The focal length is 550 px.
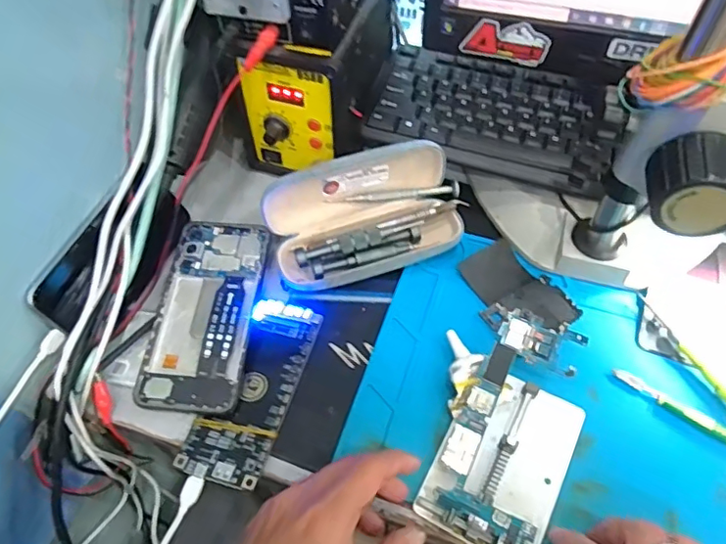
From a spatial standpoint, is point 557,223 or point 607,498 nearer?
point 607,498

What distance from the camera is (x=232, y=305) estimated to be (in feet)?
1.399

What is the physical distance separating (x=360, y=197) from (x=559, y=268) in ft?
0.589

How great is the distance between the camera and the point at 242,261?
17.57 inches

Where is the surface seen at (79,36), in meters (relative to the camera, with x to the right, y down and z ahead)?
(-0.203, -0.169, 0.391)

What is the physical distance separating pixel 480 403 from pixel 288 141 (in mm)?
279

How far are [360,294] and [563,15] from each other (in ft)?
0.901

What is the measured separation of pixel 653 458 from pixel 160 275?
15.50 inches

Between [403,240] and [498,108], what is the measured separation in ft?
0.498

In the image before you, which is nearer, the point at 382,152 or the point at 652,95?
the point at 652,95

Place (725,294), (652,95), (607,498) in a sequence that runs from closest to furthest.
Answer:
(652,95), (607,498), (725,294)

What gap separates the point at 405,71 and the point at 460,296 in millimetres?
229

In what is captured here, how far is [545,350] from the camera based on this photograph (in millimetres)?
399

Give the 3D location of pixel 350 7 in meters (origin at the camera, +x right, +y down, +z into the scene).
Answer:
(-0.010, -0.207, 0.426)

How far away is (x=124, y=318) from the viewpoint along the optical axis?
1.429 ft

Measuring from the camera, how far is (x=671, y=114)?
0.328 m

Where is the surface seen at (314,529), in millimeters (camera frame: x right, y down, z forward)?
(-25, 133, 280)

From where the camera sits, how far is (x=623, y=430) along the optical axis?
0.385 metres

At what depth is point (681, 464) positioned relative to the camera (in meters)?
0.372

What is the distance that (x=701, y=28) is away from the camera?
29.5cm

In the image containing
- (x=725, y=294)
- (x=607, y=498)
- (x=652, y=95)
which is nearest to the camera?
(x=652, y=95)

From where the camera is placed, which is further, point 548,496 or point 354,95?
point 354,95

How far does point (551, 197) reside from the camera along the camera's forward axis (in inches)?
18.67
